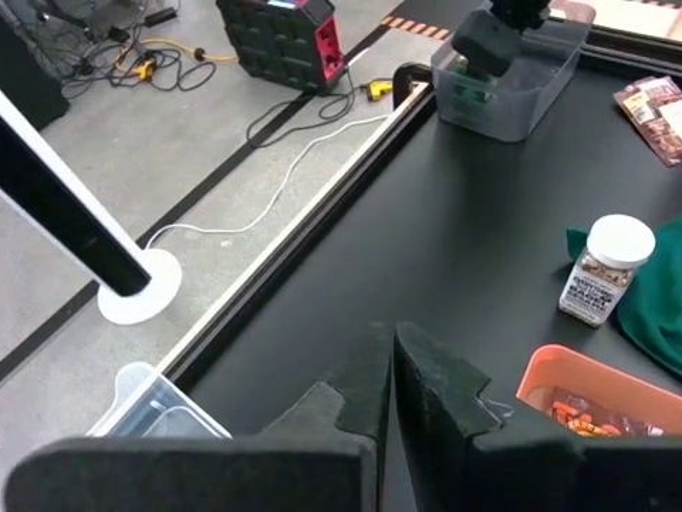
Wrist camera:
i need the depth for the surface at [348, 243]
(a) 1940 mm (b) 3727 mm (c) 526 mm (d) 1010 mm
c

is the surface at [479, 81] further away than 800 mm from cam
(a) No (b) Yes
a

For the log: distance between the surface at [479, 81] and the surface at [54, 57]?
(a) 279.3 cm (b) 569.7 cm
a

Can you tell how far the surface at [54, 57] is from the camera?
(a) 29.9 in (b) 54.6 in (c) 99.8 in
c

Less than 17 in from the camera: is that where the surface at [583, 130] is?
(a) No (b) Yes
a

